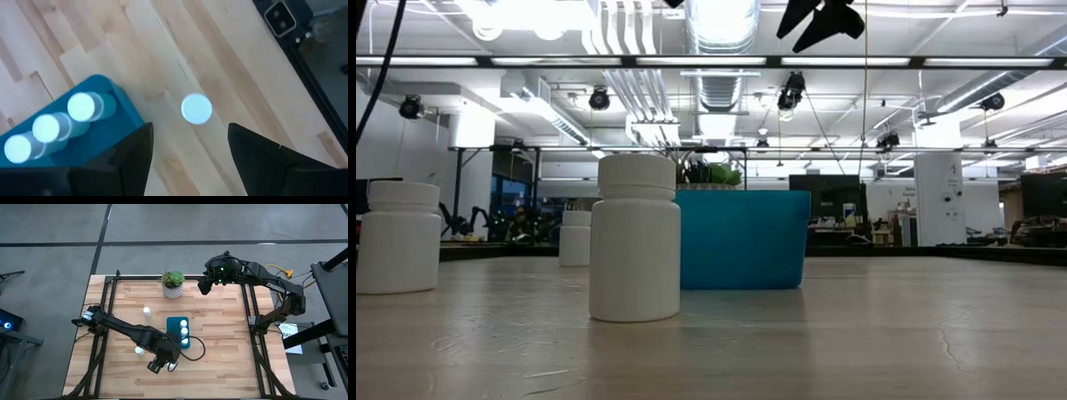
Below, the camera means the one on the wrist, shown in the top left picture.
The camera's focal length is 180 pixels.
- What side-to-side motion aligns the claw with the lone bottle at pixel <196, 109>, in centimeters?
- Roughly 1.5 centimetres to the right.
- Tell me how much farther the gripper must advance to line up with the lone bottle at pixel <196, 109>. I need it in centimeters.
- 10.3 centimetres in the pointing direction.
